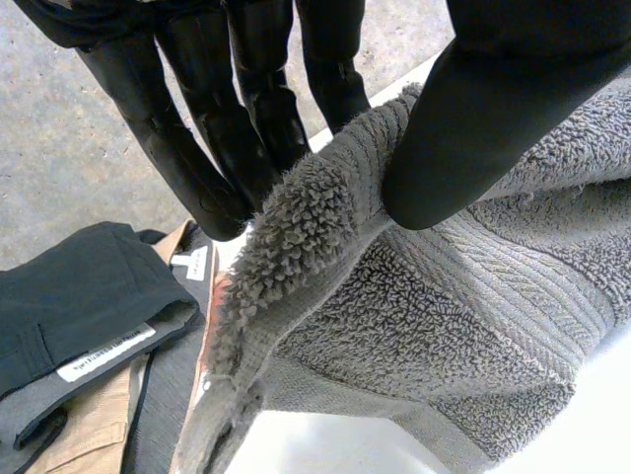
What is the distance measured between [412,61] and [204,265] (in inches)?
23.77

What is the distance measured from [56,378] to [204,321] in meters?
0.124

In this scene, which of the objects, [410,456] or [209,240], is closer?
[410,456]

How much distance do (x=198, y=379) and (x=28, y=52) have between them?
1.669 ft

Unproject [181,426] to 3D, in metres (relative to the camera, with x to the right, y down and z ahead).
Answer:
(-0.101, 0.139, 0.288)

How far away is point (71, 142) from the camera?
1.883ft

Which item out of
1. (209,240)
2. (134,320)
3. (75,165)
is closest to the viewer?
(134,320)

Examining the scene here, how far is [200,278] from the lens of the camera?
0.409 meters

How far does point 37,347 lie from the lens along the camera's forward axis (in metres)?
0.286

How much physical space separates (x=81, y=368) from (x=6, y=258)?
42.8cm

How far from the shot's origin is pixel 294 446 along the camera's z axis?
0.783ft

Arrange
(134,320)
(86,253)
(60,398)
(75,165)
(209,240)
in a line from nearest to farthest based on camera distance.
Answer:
(60,398) → (134,320) → (86,253) → (209,240) → (75,165)

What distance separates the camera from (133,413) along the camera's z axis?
0.980 feet

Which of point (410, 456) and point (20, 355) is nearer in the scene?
point (410, 456)

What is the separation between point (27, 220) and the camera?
0.578 metres

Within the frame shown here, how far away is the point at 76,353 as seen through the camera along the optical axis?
0.288 metres

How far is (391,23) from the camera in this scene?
28.42 inches

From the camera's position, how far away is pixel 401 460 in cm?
20.7

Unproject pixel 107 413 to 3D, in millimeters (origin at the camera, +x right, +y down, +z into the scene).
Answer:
(-152, 126, 280)

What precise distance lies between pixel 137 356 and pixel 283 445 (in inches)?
6.26

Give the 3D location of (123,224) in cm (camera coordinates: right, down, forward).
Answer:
(-23.7, -1.9, 47.3)

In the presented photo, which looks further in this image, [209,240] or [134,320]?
[209,240]

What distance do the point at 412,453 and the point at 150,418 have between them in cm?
20.3
